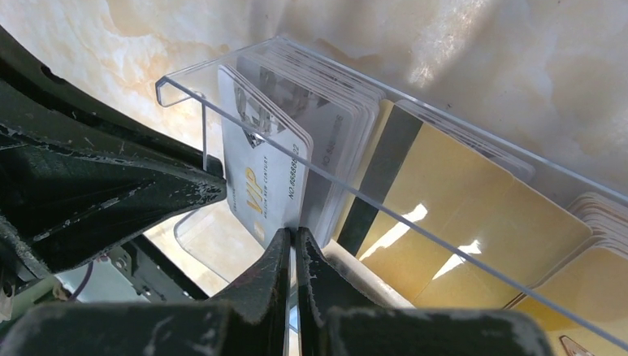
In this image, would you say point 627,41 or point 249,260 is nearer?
point 627,41

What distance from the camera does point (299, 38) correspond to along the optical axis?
0.150m

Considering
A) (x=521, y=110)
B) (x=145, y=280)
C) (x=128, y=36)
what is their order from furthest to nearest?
(x=145, y=280) → (x=128, y=36) → (x=521, y=110)

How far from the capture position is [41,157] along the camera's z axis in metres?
0.117

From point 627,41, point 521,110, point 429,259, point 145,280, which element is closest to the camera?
point 627,41

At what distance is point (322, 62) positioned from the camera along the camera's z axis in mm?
145

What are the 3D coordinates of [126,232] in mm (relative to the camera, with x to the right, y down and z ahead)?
(-83, 24, 151)

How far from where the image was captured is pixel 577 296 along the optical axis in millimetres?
117

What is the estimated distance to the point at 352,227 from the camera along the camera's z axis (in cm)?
17.5

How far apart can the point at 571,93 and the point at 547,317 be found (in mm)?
77

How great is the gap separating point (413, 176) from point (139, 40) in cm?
17.9

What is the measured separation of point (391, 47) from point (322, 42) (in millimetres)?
30

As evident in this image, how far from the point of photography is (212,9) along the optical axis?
167 millimetres

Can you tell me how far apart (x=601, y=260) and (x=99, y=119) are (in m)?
0.179

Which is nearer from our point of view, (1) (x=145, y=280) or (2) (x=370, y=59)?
(2) (x=370, y=59)

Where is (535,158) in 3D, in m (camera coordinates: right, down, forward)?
(0.078, -0.007, 0.124)

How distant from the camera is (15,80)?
0.110m

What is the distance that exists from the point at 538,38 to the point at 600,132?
0.036 meters

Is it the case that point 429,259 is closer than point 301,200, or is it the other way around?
point 301,200

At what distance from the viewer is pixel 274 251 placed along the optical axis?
11.0 centimetres

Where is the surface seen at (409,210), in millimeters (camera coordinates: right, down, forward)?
(40, 14, 147)

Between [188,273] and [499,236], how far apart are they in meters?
0.314

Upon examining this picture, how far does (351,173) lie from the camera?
14.6 centimetres
